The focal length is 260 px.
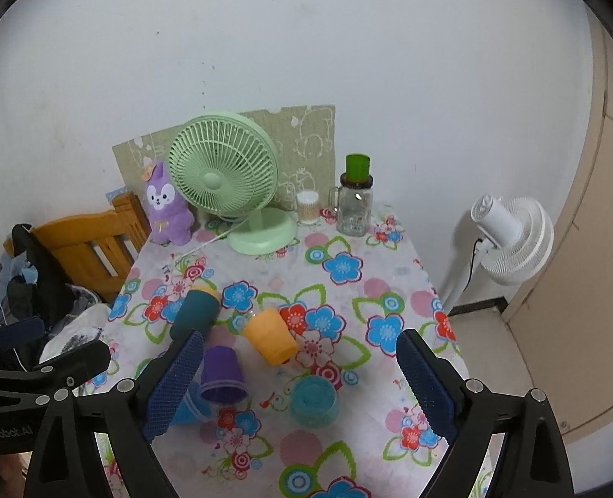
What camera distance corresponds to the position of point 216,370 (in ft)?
1.00

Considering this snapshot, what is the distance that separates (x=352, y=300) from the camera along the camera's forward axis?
1.531ft

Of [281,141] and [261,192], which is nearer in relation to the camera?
[261,192]

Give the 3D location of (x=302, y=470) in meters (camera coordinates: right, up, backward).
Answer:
(-0.003, -0.294, -0.247)

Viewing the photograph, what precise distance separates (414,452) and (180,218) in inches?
26.95

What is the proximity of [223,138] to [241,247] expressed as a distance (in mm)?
282

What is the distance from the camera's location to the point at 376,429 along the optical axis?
0.937ft

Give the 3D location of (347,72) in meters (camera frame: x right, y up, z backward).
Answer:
(0.095, 0.404, -0.479)

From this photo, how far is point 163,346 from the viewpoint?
0.40 meters

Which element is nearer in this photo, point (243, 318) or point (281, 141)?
point (243, 318)

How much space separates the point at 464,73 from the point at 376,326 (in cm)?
66.7

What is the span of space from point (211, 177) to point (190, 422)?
0.40m

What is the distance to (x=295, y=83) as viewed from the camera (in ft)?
1.62

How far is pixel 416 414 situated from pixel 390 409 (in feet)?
0.14

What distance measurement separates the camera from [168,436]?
0.897ft

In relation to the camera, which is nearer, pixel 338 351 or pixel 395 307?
pixel 338 351

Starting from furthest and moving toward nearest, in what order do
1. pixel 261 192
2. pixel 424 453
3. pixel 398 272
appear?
pixel 398 272
pixel 261 192
pixel 424 453

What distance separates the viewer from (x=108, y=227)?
627 millimetres

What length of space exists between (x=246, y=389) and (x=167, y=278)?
1.165ft

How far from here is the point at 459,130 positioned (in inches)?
22.45

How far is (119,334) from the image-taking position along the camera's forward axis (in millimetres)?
413

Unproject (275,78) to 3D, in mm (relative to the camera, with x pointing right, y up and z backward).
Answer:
(-67, 384, -482)

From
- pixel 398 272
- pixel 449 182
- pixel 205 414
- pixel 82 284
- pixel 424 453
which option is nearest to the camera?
pixel 424 453
